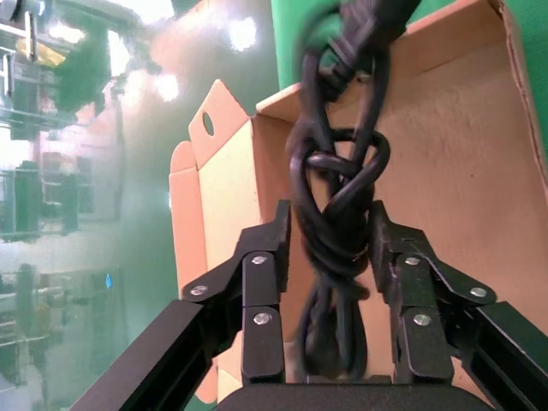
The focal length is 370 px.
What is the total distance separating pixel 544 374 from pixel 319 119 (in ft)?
0.353

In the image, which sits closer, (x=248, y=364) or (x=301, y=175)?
(x=248, y=364)

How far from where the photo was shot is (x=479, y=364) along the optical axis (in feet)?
0.326

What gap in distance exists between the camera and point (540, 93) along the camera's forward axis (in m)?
0.203

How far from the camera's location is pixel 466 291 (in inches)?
4.10

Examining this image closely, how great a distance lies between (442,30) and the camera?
0.667 feet

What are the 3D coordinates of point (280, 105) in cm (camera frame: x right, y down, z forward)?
(0.6, -8.1, 30.5)

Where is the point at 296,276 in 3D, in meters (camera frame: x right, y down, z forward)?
(0.019, 0.059, 0.308)

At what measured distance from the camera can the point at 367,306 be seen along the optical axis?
0.286 metres

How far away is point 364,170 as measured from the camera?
14.2 centimetres

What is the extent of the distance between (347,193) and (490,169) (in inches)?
5.15

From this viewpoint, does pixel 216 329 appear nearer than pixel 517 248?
Yes

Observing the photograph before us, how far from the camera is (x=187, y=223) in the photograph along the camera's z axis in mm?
461

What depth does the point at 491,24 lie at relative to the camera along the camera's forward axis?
0.196m

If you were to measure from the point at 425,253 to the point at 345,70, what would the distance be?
0.242ft

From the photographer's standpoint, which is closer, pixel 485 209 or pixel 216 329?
pixel 216 329

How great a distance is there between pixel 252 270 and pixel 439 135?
185 mm

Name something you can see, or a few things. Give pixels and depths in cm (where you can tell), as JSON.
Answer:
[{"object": "box", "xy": [475, 170], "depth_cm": 22.6}, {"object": "knotted power cord", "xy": [334, 231]}]
